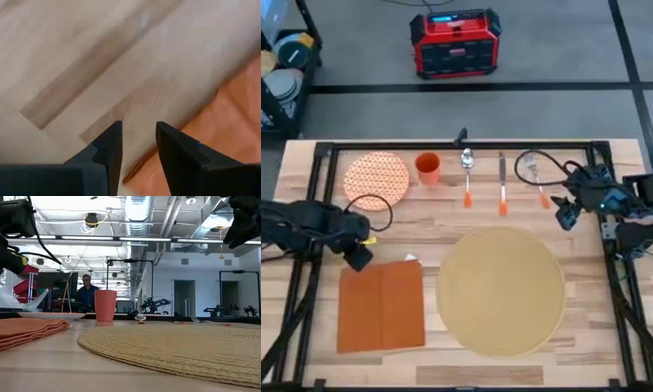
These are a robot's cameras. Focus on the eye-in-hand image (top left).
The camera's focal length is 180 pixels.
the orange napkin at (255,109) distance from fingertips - 11.9 cm
